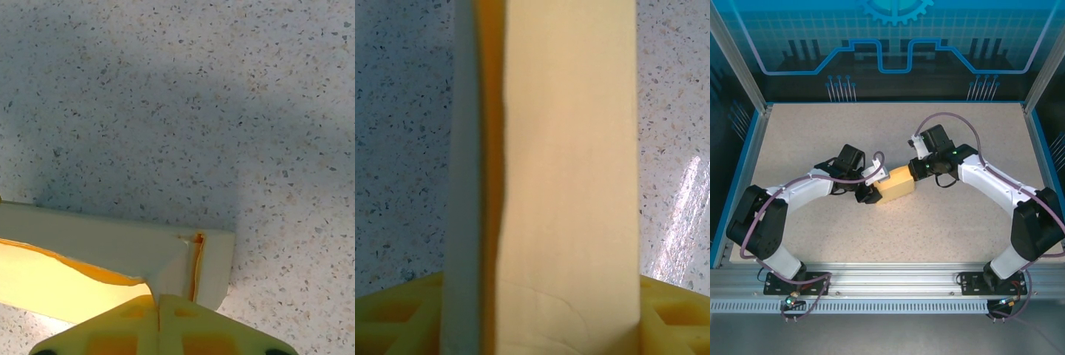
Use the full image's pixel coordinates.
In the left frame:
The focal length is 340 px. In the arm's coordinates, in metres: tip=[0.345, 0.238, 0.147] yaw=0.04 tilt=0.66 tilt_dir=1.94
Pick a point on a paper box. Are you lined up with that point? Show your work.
Paper box: pixel (33, 274)
Going straight down, the gripper lands at: (209, 271)
Gap right in the image ≈ -0.052 m
Gap up in the image ≈ 0.008 m
Image right, in the arm's axes = (cos(yaw), sin(yaw)) = (cos(0.04), sin(0.04)) = (0.999, 0.040)
Image up, in the arm's axes = (-sin(yaw), cos(yaw)) = (-0.040, 0.999)
Move = gap right × image right + gap up × image up = -0.052 × (0.999, 0.040) + 0.008 × (-0.040, 0.999) = (-0.052, 0.006) m
Target = tip + move = (0.345, 0.238) + (-0.052, 0.006) = (0.293, 0.244) m
Length of the move = √((-0.052)² + 0.006²) = 0.052 m
Lined up (within 0.02 m)? 0.052 ≥ 0.02, so no
